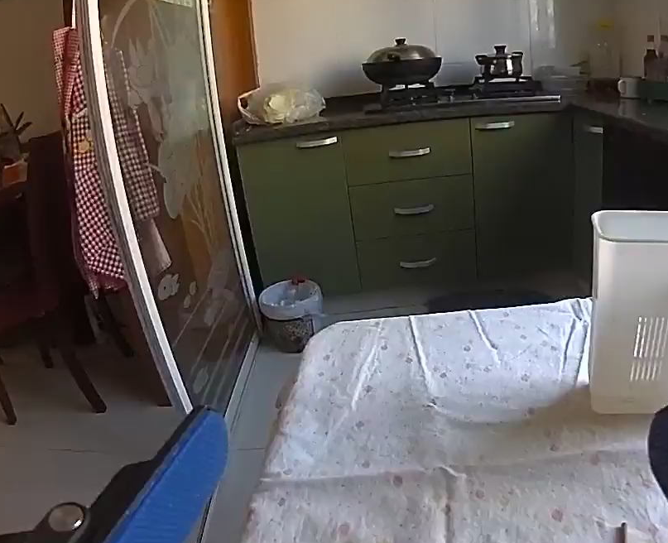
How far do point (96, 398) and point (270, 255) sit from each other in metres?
0.894

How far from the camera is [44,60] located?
2.167 metres

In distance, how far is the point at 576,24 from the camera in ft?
6.731

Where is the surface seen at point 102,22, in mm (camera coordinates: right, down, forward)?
(-537, -531, 946)

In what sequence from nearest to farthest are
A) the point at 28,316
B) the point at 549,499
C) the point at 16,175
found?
the point at 549,499 → the point at 28,316 → the point at 16,175

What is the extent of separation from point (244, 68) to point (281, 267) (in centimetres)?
89.3

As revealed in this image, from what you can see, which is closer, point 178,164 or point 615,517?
point 615,517

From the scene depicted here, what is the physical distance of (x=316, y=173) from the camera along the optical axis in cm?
188.6

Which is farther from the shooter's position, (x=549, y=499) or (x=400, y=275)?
(x=400, y=275)

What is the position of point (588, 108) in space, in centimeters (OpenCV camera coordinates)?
(85.7, -57.2, 153.6)

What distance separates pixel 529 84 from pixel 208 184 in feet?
4.398

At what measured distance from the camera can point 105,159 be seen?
3.220ft

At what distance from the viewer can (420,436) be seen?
393mm

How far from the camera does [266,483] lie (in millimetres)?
369

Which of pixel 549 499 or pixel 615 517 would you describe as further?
pixel 549 499

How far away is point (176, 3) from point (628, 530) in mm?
1659

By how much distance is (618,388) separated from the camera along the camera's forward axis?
348 mm

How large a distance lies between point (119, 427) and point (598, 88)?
2.471 m

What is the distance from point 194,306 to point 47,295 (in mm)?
598

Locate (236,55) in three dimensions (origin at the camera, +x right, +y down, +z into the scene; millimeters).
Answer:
(-444, -900, 1997)

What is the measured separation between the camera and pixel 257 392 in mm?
1723

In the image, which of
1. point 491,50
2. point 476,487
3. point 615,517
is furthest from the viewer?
point 491,50

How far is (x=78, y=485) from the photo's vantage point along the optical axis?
1.384 metres
